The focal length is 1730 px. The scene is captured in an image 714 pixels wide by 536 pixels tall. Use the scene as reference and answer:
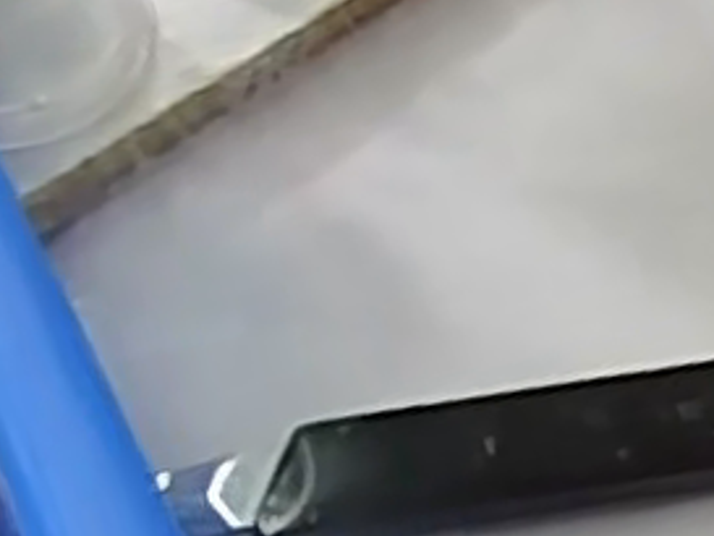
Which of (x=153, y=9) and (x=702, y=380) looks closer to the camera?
(x=702, y=380)

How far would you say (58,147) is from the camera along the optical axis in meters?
0.240

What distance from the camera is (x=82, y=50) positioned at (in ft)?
0.820

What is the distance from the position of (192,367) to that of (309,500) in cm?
2.8

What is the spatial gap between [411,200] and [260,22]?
0.115 feet

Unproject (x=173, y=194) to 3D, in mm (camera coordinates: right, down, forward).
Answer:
(-26, -10, 246)

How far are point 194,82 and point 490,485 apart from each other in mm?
75

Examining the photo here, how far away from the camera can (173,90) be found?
0.246 meters

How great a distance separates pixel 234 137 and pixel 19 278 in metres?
0.090

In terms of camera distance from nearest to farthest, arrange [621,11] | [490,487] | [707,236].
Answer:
[490,487], [707,236], [621,11]

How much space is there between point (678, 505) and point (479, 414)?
1.10 inches

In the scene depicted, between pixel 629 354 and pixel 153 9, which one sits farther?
pixel 153 9

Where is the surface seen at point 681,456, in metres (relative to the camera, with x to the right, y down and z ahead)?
(0.040, 0.023, 0.212)

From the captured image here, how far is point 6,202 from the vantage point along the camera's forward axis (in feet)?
0.556

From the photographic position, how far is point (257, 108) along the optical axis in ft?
0.833

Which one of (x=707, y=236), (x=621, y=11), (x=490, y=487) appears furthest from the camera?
(x=621, y=11)

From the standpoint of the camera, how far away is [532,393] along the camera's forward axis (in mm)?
218

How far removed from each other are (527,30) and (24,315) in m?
0.121

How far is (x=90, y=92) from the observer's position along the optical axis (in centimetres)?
24.6

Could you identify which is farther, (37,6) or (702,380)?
(37,6)

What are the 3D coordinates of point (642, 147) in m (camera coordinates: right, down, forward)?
(0.041, -0.017, 0.249)

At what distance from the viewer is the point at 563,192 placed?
243mm

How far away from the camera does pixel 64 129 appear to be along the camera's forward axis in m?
0.242
